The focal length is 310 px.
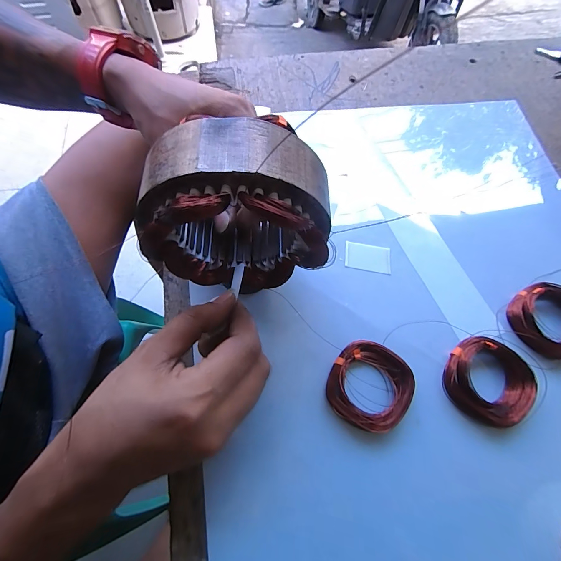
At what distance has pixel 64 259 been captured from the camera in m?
0.42

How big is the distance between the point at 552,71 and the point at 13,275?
30.19 inches

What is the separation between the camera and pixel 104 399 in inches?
6.67

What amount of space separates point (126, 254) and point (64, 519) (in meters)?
0.91

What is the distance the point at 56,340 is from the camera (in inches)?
15.08

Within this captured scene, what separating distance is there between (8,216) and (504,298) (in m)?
0.60

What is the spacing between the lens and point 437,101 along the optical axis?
38.6 centimetres

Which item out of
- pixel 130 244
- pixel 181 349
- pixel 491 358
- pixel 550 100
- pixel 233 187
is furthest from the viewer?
pixel 130 244

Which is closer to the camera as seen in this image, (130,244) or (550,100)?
(550,100)

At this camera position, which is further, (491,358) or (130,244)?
(130,244)

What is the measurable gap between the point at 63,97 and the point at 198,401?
0.28 m

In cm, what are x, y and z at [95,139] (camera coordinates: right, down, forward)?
(-26.6, -20.2, 43.9)

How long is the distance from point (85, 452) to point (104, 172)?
1.315 feet

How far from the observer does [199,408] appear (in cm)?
15.7

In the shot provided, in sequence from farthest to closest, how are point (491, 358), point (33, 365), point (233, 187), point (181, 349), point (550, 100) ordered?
point (550, 100) > point (33, 365) > point (491, 358) > point (181, 349) > point (233, 187)

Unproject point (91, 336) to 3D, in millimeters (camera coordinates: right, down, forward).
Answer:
(-257, 76, 415)

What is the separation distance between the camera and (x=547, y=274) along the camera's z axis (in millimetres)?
291

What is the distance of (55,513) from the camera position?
0.556 ft

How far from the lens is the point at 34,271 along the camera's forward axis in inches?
15.53

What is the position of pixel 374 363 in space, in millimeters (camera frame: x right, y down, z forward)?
(76, 67, 247)

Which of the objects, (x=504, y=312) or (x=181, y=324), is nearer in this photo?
(x=181, y=324)

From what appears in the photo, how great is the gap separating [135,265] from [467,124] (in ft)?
3.08

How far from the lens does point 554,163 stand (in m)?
0.35
